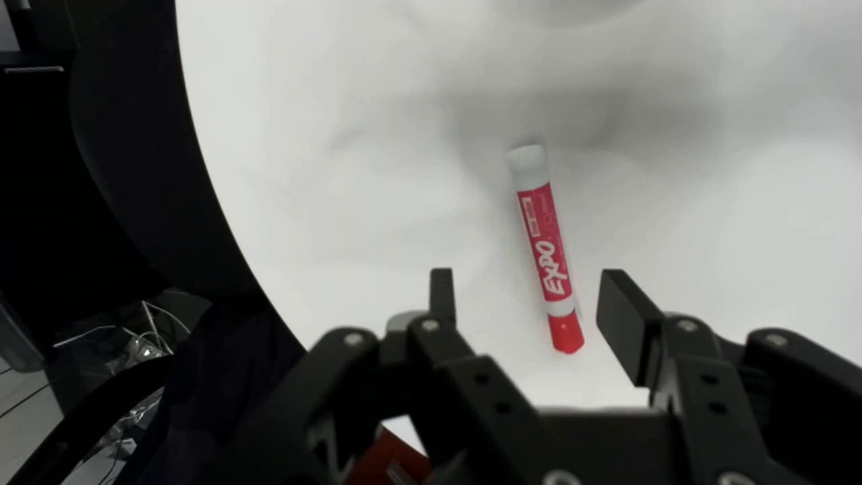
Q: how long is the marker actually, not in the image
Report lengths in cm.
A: 13.5 centimetres
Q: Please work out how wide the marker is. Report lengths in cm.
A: 1.8 centimetres
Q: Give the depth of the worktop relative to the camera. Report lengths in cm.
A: 34.2 centimetres
